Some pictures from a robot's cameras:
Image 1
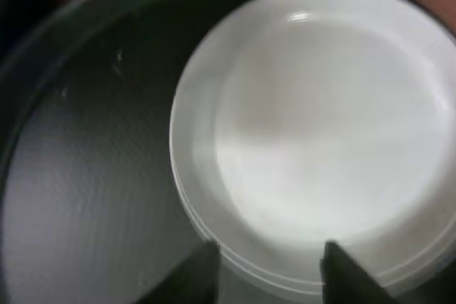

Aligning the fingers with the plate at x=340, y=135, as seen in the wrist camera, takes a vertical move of 6 mm up.
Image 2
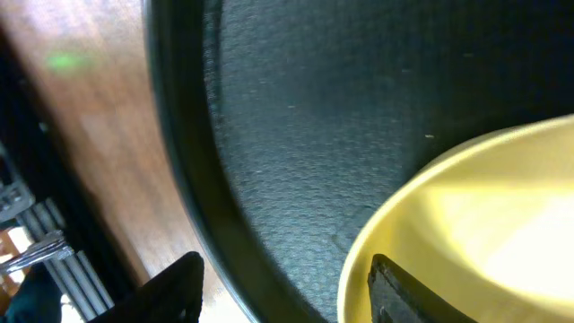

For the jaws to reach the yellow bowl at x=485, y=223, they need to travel 73 mm to the right, 7 mm up and 14 mm forward.
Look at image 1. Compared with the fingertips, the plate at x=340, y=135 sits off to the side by 46 mm to the right.
